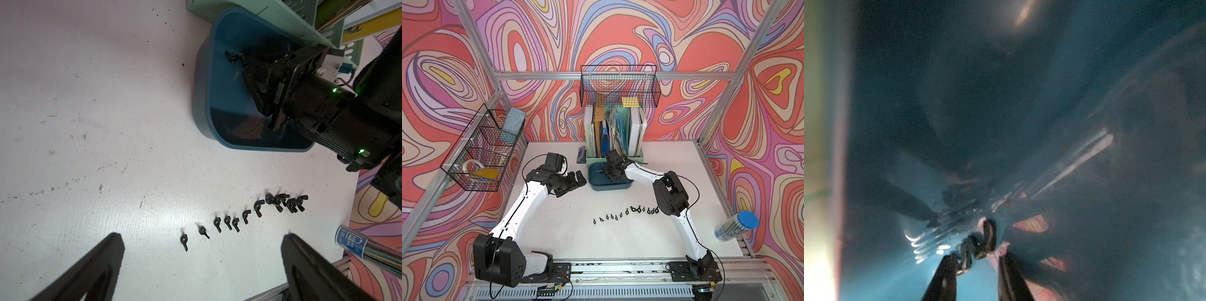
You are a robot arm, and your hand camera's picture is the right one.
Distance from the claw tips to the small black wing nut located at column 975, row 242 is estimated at 1.5 centimeters.
